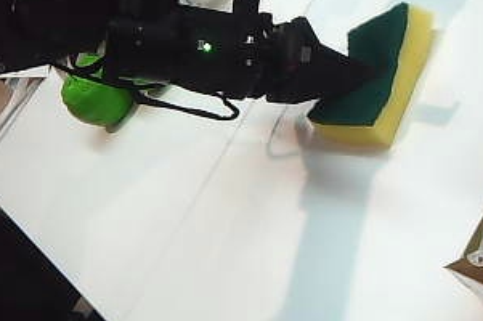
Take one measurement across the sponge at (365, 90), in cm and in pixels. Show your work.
Physical size ≈ 10.9 cm
Edge pixels: (345, 141), (402, 3)
Apparent size = √((402 - 345)² + (141 - 3)²) = 149 px
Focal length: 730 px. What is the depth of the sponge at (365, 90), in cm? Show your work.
Distance = focal length · physical size / apparent size = 730 · 10.9 / 149 = 53.4 cm
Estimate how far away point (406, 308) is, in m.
0.44
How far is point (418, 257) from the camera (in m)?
0.46
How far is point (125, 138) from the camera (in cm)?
86.2
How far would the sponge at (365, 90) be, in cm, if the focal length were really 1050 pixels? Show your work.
Distance = focal length · physical size / apparent size = 1050 · 10.9 / 149 = 76.8 cm
